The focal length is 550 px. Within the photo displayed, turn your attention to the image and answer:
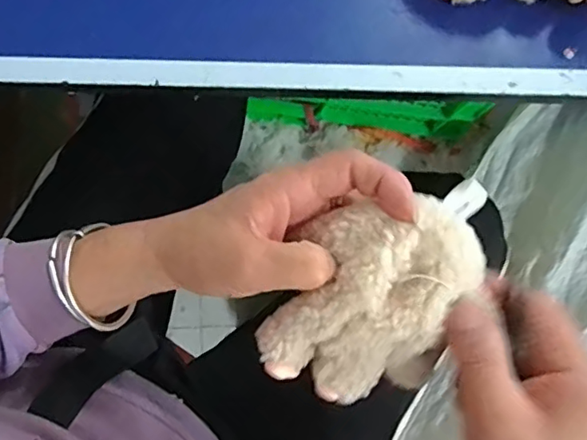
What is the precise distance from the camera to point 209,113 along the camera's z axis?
55.2 centimetres

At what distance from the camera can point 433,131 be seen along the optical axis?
37.48 inches

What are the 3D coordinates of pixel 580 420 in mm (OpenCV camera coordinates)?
(123, 89, 285)

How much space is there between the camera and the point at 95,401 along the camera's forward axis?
370mm

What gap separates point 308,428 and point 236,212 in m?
0.24

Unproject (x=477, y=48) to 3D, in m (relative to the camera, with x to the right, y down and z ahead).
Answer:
(0.126, -0.126, 0.425)

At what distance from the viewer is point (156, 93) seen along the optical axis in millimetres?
498

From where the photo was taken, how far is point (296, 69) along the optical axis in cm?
39.1

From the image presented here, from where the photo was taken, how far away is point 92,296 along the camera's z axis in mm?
320

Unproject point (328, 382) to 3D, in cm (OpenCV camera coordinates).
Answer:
(1.5, 8.7, 31.1)

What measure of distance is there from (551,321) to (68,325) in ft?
0.89

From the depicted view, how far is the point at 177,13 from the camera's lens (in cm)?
39.3

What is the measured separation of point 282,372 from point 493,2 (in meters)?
0.30

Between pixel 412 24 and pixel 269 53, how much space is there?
106 millimetres

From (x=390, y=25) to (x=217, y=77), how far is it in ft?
0.44

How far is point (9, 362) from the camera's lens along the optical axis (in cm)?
32.9

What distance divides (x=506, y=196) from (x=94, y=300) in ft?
2.29

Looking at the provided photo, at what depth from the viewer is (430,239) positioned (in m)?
0.29
